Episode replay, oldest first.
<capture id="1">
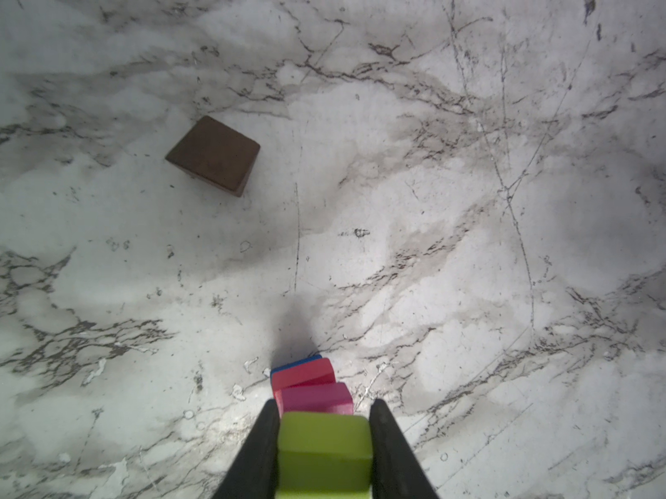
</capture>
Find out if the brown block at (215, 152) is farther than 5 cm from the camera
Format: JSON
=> {"answer": true}
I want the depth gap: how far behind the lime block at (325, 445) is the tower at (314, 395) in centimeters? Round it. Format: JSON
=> {"answer_cm": 5}
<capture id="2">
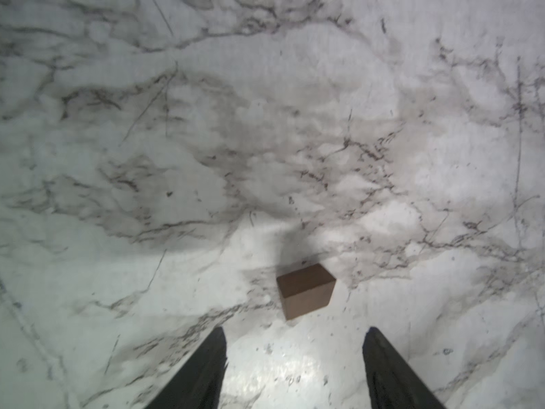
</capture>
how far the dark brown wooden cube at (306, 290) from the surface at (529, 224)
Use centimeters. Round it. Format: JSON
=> {"answer_cm": 20}
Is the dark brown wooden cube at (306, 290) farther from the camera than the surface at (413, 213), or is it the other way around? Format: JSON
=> {"answer": "surface at (413, 213)"}
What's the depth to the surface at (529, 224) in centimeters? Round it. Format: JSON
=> {"answer_cm": 17}
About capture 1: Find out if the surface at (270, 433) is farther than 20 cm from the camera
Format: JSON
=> {"answer": false}
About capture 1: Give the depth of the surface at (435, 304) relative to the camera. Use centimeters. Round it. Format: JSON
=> {"answer_cm": 18}
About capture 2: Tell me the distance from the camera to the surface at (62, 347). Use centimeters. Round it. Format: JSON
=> {"answer_cm": 13}
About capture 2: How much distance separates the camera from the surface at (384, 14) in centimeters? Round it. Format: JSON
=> {"answer_cm": 14}
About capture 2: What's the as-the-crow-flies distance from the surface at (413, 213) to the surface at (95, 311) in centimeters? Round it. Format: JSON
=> {"answer_cm": 20}
